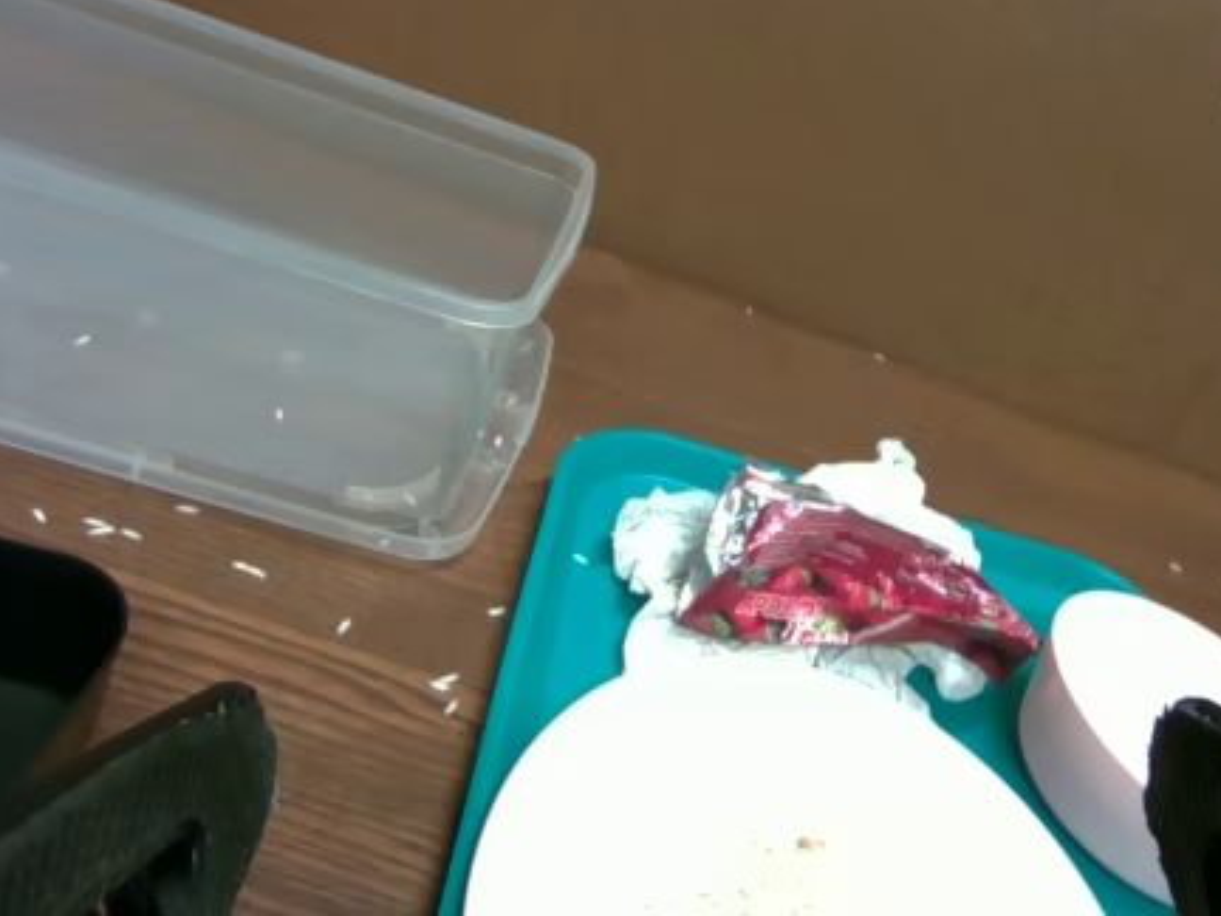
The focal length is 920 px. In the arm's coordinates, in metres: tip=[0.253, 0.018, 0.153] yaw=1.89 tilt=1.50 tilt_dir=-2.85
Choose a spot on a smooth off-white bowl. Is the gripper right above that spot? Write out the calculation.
Smooth off-white bowl: pixel (1129, 660)
Going straight down, the gripper lands: below the image
Gap right in the image ≈ 0.203 m
Gap up in the image ≈ 0.176 m
Image right, in the arm's axes = (cos(yaw), sin(yaw)) = (cos(1.89), sin(1.89)) = (-0.314, 0.949)
Image up, in the arm's axes = (-sin(yaw), cos(yaw)) = (-0.949, -0.314)
Move = gap right · image right + gap up · image up = 0.203 · (-0.314, 0.949) + 0.176 · (-0.949, -0.314) = (-0.231, 0.137) m
Target = tip + move = (0.253, 0.018) + (-0.231, 0.137) = (0.022, 0.155) m
Length of the move = √((-0.231)² + 0.137²) = 0.269 m
Lined up (within 0.02 m)? 0.269 ≥ 0.02, so no
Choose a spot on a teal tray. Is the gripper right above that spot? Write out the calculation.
Teal tray: pixel (577, 606)
Going straight down, the gripper lands: below the image
Gap right in the image ≈ 0.008 m
Gap up in the image ≈ 0.185 m
Image right, in the arm's axes = (cos(yaw), sin(yaw)) = (cos(1.89), sin(1.89)) = (-0.314, 0.949)
Image up, in the arm's axes = (-sin(yaw), cos(yaw)) = (-0.949, -0.314)
Move = gap right · image right + gap up · image up = 0.008 · (-0.314, 0.949) + 0.185 · (-0.949, -0.314) = (-0.178, -0.050) m
Target = tip + move = (0.253, 0.018) + (-0.178, -0.050) = (0.075, -0.032) m
Length of the move = √((-0.178)² + (-0.050)²) = 0.185 m
Lined up (within 0.02 m)? 0.185 ≥ 0.02, so no
